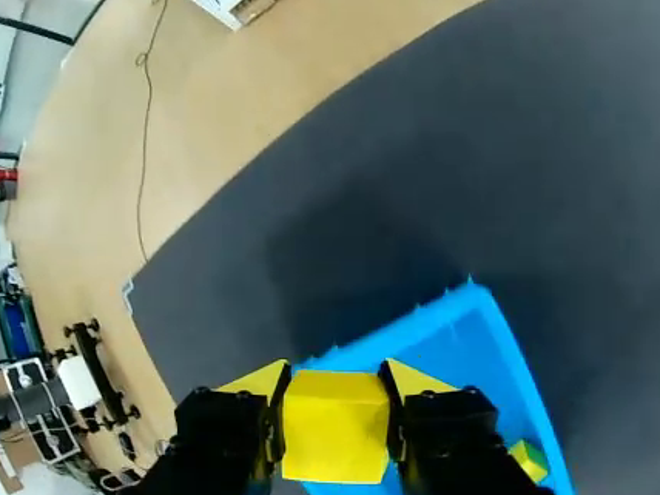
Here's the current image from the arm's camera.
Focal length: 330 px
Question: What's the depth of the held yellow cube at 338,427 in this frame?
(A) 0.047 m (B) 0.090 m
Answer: (B) 0.090 m

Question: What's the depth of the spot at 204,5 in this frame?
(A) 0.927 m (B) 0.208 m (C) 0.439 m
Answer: (A) 0.927 m

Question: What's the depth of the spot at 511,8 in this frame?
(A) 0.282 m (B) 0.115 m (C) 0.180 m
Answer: (C) 0.180 m

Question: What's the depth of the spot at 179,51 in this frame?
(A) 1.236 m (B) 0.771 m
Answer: (A) 1.236 m

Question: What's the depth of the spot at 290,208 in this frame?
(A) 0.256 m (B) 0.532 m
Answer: (A) 0.256 m

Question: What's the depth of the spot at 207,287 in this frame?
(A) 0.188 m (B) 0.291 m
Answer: (B) 0.291 m

